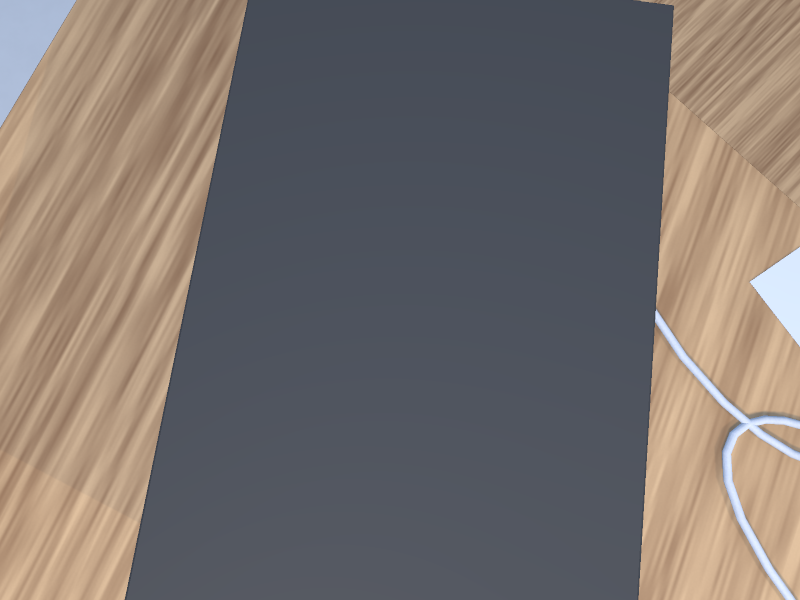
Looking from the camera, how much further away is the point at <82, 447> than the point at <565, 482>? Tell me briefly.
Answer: Roughly 7.5 cm.
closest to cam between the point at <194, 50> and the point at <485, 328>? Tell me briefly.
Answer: That would be the point at <485, 328>.
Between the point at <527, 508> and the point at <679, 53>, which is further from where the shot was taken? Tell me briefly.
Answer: The more distant is the point at <679, 53>.
